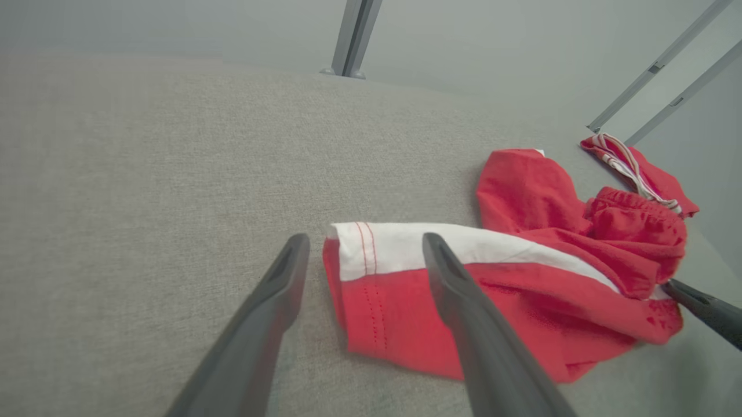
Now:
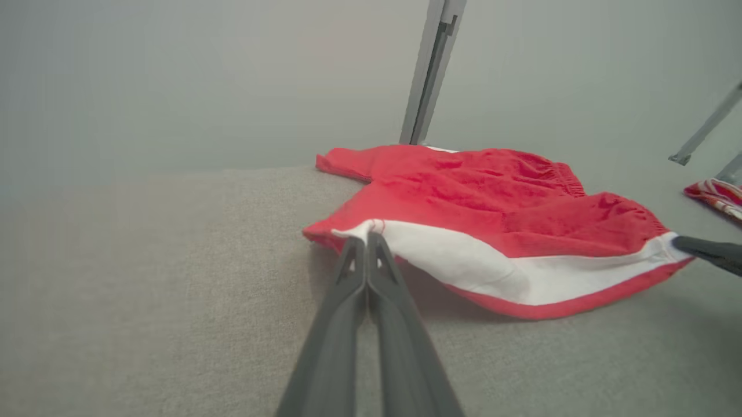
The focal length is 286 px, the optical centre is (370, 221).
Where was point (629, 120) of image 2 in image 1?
[554, 85]
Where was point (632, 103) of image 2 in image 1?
[558, 68]
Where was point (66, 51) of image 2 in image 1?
out of view
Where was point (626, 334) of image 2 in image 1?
hidden
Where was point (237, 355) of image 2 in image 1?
[60, 226]
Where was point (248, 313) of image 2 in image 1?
[83, 186]
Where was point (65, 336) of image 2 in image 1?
out of view
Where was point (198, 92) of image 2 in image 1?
out of view
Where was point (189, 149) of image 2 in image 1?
[68, 37]
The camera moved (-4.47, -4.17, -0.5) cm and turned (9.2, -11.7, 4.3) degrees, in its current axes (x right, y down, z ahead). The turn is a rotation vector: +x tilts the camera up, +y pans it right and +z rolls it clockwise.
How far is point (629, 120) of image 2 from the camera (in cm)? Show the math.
In image 1: (554, 85)
Lens distortion: too large to triangulate
Estimated depth ≈ 78.0 cm
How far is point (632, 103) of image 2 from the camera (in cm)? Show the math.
In image 1: (558, 68)
Lens distortion: too large to triangulate
Estimated depth ≈ 73.9 cm
